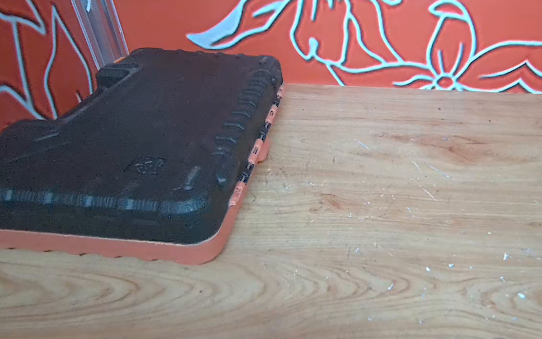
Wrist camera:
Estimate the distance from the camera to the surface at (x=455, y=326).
about 0.184 m

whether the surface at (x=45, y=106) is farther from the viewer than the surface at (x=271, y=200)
yep

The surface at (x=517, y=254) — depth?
about 0.217 m

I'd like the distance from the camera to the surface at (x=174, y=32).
about 0.477 m

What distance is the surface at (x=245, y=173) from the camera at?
about 0.267 m

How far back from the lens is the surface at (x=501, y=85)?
about 0.435 m

